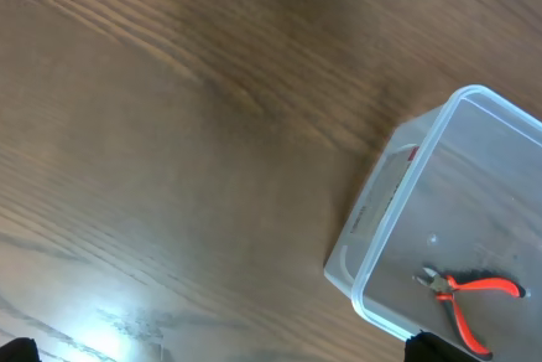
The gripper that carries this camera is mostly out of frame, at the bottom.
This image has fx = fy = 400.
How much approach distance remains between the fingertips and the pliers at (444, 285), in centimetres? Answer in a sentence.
The gripper's remaining advance to be level with the pliers at (444, 285) is 24.5 cm.
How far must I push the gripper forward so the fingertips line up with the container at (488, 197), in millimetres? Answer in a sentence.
Along the tool axis, the container at (488, 197) sits beyond the tool tip by 285 mm.
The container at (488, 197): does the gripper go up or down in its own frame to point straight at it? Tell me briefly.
Move the gripper down.
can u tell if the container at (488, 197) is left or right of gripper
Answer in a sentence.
In this image, the container at (488, 197) sits on the gripper's right.
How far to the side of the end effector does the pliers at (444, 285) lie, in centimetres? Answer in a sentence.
Lining my fingers up with the pliers at (444, 285) takes a sideways move of 20.1 cm to the right.
